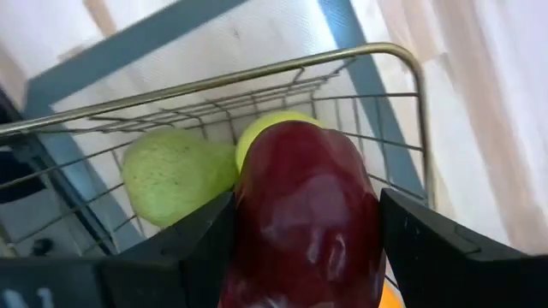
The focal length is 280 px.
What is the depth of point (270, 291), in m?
0.088
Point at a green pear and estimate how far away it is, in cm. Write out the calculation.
Location: (180, 170)
Endpoints: (129, 197), (216, 142)
Size in the image = sqrt((216 - 129)^2 + (197 - 142)^2) = 103 px
Physical size: about 7.3 cm
Distance from the camera = focal length * physical size / size in the image = 280 * 7.3 / 103 = 19.8 cm
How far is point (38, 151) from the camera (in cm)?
24.6
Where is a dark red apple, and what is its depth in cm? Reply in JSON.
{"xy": [309, 259], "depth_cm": 8.7}
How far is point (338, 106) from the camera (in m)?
0.259
